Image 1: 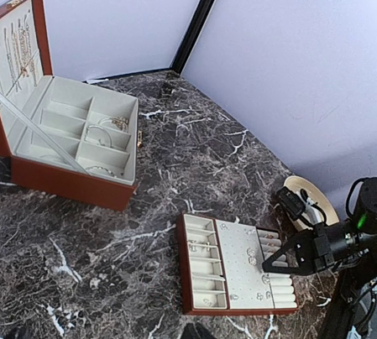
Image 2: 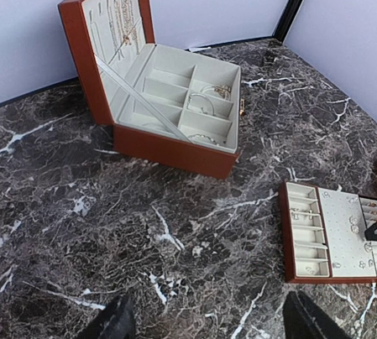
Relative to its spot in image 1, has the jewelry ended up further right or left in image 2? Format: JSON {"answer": "right"}
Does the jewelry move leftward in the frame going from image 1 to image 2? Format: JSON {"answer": "no"}
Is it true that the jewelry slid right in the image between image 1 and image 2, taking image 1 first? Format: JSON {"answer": "yes"}
